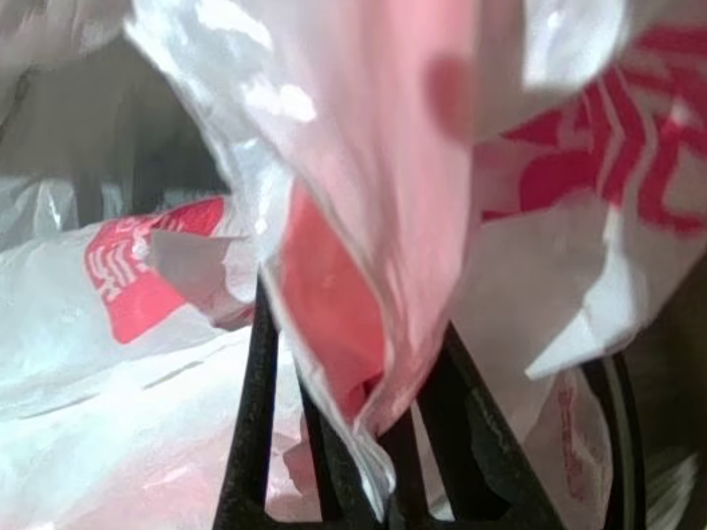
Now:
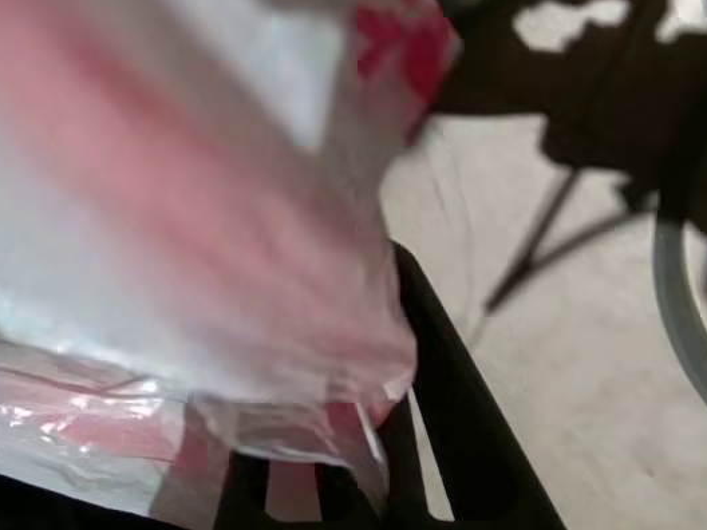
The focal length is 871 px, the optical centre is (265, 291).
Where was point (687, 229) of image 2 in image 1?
out of view
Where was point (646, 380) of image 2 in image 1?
out of view
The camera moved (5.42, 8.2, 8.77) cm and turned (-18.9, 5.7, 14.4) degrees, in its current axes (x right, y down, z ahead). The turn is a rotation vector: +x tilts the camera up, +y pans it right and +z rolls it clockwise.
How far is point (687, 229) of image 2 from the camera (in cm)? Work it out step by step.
Same point in image 1: out of view, so can't triangulate
Estimated depth: about 39.8 cm
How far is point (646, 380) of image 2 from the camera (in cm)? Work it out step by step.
Same point in image 1: out of view, so can't triangulate
Estimated depth: about 43.2 cm
